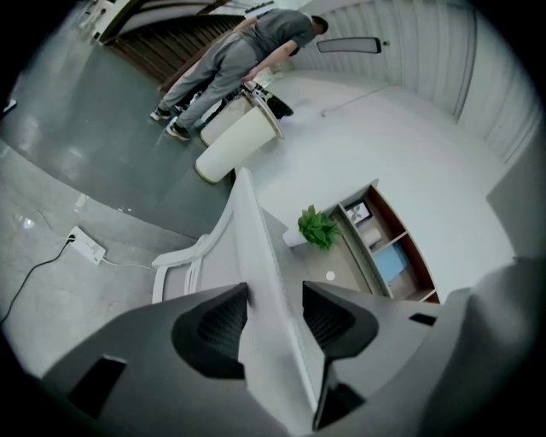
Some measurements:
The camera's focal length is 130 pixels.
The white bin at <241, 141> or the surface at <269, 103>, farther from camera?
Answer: The surface at <269, 103> lies farther out.
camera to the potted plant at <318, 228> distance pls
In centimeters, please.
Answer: 55.9 centimeters.
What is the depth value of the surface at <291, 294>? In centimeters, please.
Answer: Around 39.4 centimeters.
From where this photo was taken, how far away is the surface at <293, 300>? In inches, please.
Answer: Around 15.0 inches.
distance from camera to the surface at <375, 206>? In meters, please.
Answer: The surface at <375, 206> sits about 0.605 meters away.
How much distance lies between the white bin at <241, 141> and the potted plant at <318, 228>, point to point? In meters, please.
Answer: Somewhere around 0.810 meters.
